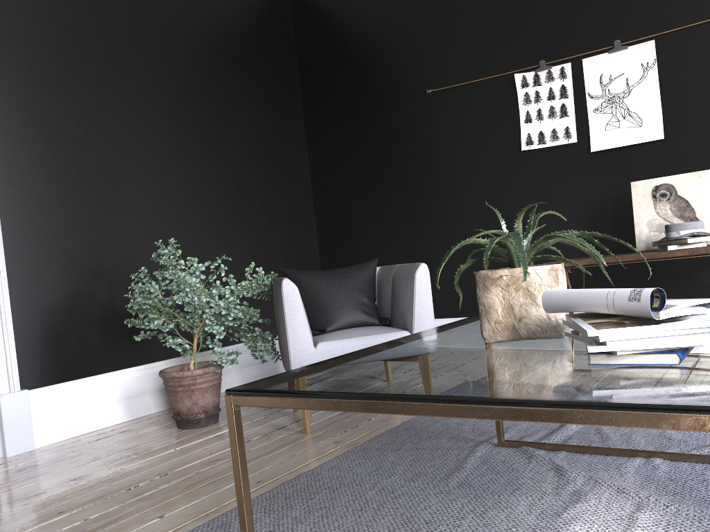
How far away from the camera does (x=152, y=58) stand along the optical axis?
4.37 meters

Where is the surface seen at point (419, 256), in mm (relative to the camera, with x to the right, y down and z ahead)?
(532, -180, 5098)

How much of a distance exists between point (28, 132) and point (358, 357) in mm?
2942

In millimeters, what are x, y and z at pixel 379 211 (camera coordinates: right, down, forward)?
(212, -574, 5289)

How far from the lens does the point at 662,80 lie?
3.96 m

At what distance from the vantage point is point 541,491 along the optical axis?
202 centimetres

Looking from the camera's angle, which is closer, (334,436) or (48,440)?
(334,436)

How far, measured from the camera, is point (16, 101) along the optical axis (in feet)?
11.7

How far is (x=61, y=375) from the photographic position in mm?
3646

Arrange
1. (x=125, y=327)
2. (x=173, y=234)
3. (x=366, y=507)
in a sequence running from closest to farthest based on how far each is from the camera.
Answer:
(x=366, y=507) → (x=125, y=327) → (x=173, y=234)

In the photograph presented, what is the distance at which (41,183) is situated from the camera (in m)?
3.64

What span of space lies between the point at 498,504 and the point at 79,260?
9.70 feet

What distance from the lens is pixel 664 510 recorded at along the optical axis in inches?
70.1

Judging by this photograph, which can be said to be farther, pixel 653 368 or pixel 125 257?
pixel 125 257

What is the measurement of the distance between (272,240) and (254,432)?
7.42 feet

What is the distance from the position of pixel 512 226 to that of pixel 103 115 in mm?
2963

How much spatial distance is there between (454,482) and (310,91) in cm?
428

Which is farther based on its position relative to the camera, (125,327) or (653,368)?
(125,327)

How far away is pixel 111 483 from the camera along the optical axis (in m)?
2.67

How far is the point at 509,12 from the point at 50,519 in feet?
14.0

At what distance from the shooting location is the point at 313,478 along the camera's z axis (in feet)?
7.90

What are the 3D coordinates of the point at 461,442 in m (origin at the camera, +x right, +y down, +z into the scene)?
(0.46, 0.71, 2.66)

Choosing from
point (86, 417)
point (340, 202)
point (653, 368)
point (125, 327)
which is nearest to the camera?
point (653, 368)
